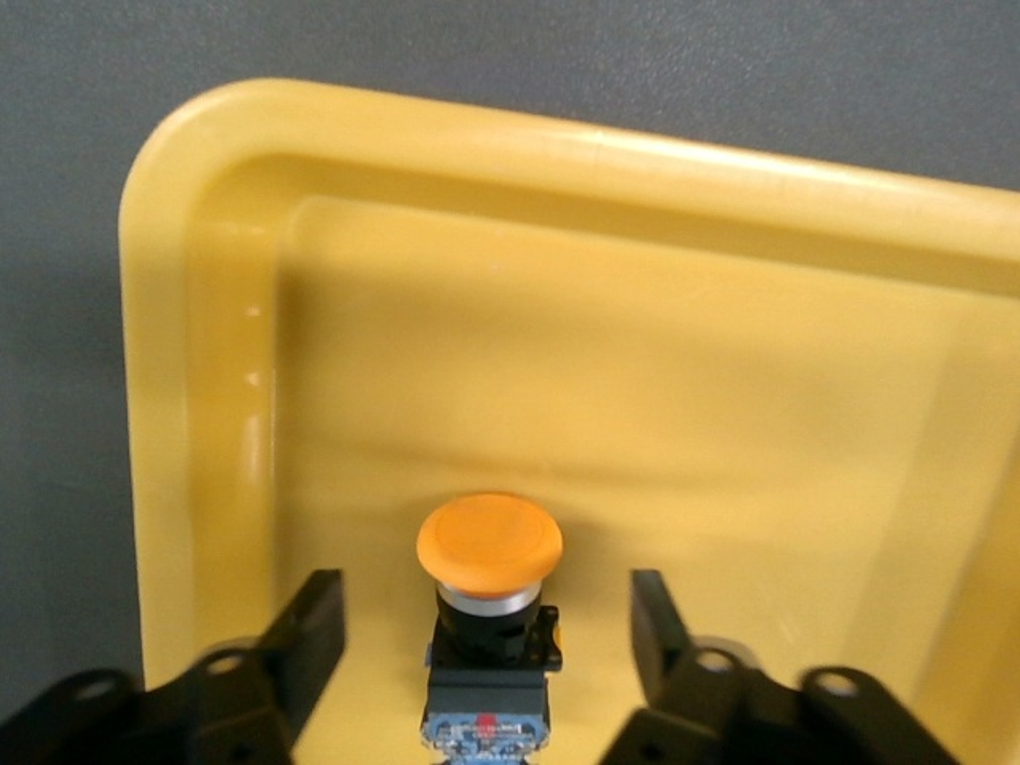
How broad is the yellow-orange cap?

Around 3.8cm

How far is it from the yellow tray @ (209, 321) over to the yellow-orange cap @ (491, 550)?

Around 8.8cm

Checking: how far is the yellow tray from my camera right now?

Around 14.3cm

